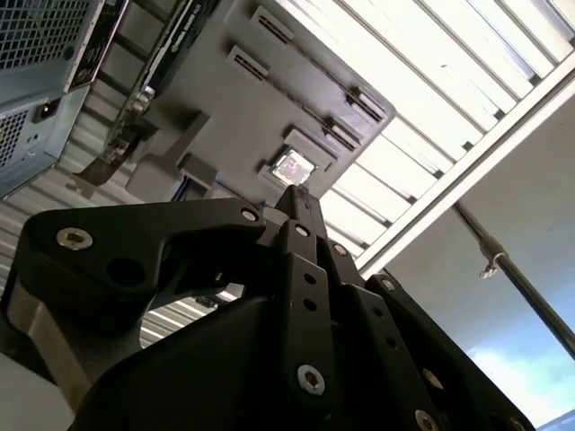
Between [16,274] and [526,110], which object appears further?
[526,110]

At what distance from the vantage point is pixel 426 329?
9.7cm

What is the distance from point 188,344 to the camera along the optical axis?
0.065m

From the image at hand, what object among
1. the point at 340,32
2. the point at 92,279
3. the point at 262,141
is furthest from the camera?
the point at 262,141

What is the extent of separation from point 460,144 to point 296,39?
0.196 metres

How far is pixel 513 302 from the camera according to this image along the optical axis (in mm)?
1319

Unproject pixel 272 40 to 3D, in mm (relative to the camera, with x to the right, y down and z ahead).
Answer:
(-12, -151, 305)

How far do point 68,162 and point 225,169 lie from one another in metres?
0.169

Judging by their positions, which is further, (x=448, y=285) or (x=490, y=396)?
(x=448, y=285)

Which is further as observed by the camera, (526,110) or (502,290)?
(502,290)

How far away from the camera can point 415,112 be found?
0.347 m

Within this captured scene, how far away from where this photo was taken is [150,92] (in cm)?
26.5

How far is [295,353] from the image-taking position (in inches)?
2.61

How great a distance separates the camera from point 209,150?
0.360 meters

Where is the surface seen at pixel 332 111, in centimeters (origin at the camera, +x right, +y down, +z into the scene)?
(4.4, -9.8, 33.8)

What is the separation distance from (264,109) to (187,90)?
74 millimetres

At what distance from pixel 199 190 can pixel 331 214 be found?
0.150 metres

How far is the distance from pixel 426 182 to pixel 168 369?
37.4 centimetres

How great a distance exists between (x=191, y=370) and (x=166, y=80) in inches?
10.13

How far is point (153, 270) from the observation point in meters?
0.075

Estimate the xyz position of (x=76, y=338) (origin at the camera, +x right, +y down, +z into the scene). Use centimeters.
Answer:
(-3.9, 2.3, 6.6)

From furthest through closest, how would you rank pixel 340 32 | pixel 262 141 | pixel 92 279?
pixel 262 141, pixel 340 32, pixel 92 279

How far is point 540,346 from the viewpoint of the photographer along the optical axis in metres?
1.414
